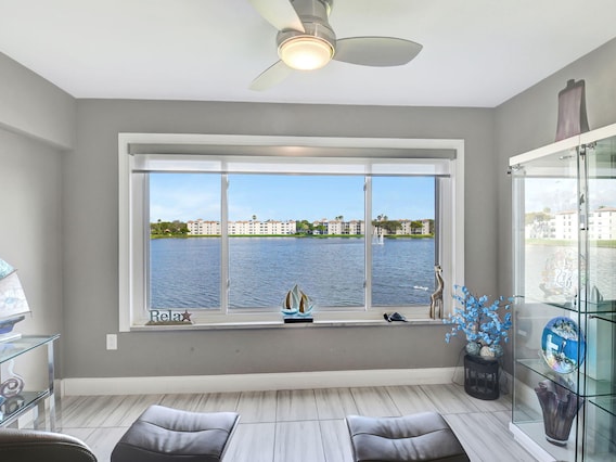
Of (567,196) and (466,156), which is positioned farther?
(466,156)

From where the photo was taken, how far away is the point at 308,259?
10.7 feet

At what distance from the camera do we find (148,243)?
3.12 meters

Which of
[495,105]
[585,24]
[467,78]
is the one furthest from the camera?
[495,105]

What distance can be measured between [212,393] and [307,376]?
813mm

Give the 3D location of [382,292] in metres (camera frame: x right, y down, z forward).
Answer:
(0.70, 0.57, 3.27)

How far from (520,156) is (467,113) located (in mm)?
1024

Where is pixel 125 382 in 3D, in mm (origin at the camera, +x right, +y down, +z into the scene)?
(-1528, 1267, 2955)

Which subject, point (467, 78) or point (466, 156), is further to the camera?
point (466, 156)

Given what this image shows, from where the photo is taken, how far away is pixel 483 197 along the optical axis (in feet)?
10.4

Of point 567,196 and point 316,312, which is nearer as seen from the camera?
point 567,196

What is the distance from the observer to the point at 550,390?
83.8 inches

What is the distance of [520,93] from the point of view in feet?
9.21

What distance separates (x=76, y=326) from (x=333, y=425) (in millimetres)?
2237

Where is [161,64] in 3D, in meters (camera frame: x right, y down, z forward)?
(-0.97, -1.10, 2.34)

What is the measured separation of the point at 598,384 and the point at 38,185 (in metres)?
3.89

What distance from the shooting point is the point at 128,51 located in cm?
217

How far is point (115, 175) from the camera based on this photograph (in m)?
2.97

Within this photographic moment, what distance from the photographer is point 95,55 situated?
7.32 feet

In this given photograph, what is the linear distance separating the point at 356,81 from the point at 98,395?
3.26 meters

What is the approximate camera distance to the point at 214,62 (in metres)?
2.32

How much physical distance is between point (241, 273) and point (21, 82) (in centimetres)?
207

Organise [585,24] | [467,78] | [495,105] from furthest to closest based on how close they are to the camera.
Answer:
[495,105] > [467,78] > [585,24]
